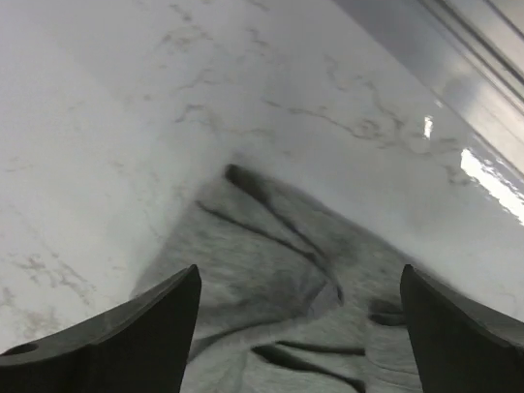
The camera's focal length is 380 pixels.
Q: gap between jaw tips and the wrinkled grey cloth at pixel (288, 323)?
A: 4.9cm in a straight line.
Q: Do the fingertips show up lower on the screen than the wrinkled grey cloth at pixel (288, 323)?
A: No.
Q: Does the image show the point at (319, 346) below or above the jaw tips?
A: In the image, the point at (319, 346) is below the jaw tips.
